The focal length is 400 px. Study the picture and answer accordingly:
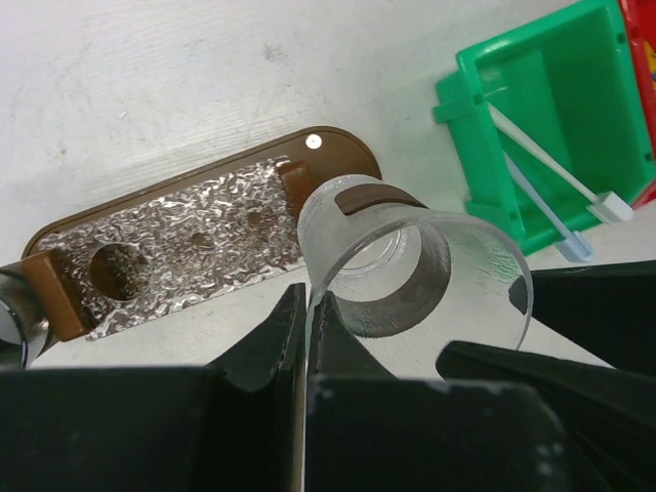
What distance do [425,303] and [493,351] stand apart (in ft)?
0.250

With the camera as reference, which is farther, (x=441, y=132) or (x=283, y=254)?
(x=441, y=132)

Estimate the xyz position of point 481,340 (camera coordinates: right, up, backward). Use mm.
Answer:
(62, -36, -160)

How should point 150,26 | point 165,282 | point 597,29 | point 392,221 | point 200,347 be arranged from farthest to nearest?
point 200,347 > point 150,26 > point 597,29 > point 165,282 > point 392,221

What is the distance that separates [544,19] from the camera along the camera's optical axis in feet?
0.897

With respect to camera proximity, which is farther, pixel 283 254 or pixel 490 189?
pixel 490 189

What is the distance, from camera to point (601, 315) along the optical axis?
131mm

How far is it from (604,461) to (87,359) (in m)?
0.400

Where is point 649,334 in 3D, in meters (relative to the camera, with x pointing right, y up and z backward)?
(0.099, -0.026, -0.122)

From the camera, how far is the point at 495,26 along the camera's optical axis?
347 millimetres

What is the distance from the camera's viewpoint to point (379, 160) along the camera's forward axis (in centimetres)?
35.9

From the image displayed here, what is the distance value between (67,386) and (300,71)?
346 millimetres

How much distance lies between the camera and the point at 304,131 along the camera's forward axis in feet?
1.055

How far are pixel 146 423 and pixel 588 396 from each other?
89 millimetres

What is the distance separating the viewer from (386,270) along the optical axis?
0.670 feet

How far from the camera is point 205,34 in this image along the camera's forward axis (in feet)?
1.070

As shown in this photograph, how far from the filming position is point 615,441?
8.1 centimetres
